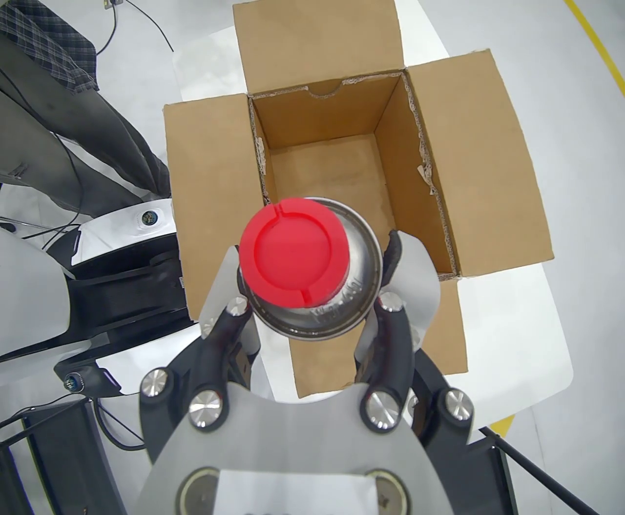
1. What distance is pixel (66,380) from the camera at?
~65.2 centimetres
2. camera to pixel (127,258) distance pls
~75.1 centimetres
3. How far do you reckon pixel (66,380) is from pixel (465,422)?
~102.6 centimetres
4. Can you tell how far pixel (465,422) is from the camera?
~6.0 centimetres
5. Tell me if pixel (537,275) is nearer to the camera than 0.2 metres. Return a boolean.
false
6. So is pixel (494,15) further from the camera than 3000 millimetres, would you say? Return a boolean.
false
